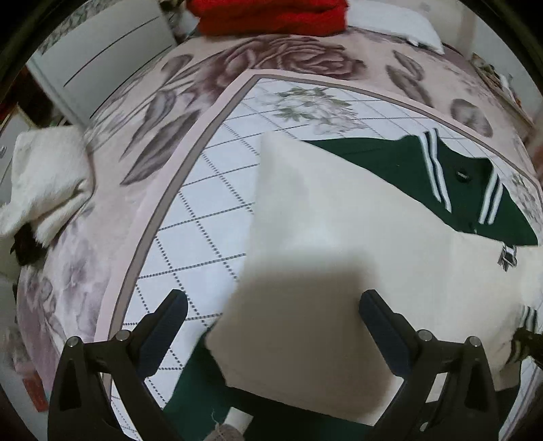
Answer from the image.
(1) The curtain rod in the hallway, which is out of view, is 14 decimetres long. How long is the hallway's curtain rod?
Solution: 14 decimetres
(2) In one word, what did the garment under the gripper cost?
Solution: Unknown
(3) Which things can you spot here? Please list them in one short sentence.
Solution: I can see a cream and dark green garment, a floral blanket, some red fabric, white cloths and two black gripper fingers.
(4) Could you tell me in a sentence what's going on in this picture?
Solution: A gripper with black fingers is held over a garment spread out on patterned bedding.
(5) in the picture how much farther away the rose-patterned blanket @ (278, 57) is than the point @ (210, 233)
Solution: 17.7 centimetres
